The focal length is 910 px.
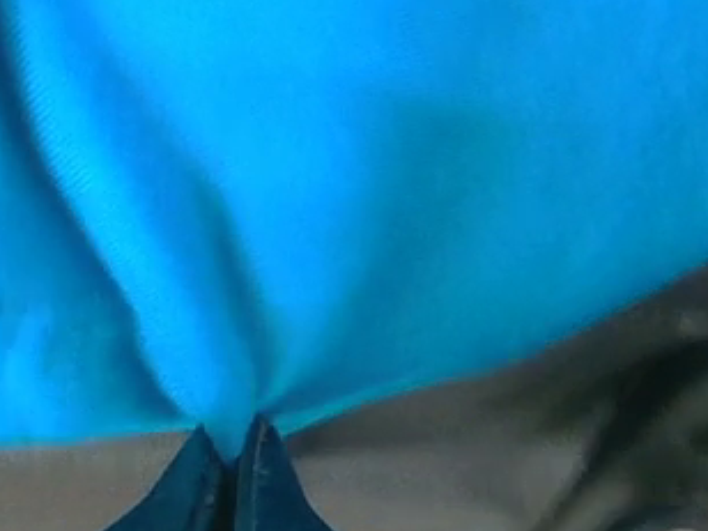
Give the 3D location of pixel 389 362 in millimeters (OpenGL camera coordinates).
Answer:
(5, -14, -131)

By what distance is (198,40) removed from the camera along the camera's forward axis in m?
0.100

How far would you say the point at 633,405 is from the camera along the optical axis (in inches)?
5.68

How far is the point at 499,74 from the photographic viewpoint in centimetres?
10.5

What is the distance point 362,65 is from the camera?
0.336ft

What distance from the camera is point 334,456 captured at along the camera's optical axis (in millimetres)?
151

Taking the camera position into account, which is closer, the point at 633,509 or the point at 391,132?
the point at 391,132

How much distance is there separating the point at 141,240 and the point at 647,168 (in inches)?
2.47

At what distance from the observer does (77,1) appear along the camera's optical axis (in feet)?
0.316

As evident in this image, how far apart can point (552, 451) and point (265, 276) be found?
0.064 m

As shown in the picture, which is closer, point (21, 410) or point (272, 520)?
point (272, 520)

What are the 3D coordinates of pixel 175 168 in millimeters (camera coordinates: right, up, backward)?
(-22, 12, -110)

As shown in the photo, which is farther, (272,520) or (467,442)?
(467,442)

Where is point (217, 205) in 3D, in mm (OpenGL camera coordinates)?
(-17, 7, -113)

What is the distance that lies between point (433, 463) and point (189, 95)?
0.079 meters

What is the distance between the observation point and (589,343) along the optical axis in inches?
5.33

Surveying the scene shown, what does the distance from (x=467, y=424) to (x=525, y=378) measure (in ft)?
0.044

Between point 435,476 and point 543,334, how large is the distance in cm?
3.9

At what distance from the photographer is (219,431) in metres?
0.133

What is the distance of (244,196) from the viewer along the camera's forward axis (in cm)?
11.3

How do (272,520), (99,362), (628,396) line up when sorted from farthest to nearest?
(628,396)
(99,362)
(272,520)

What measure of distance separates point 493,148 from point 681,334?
0.153ft

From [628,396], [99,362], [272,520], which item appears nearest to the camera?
[272,520]
